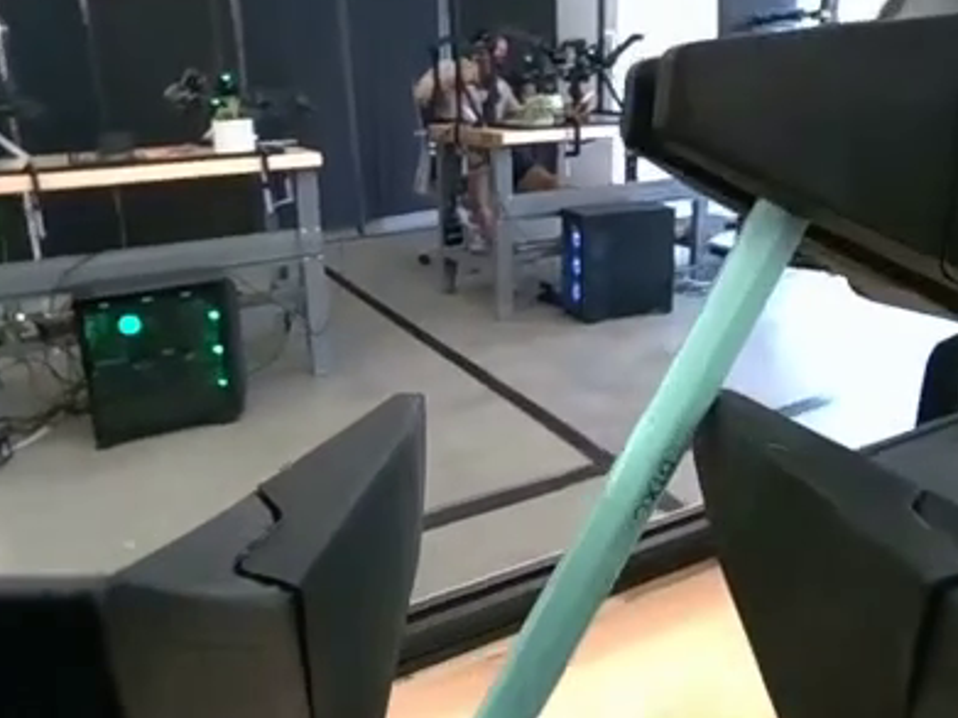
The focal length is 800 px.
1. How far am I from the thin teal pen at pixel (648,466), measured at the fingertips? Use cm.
about 1.5cm
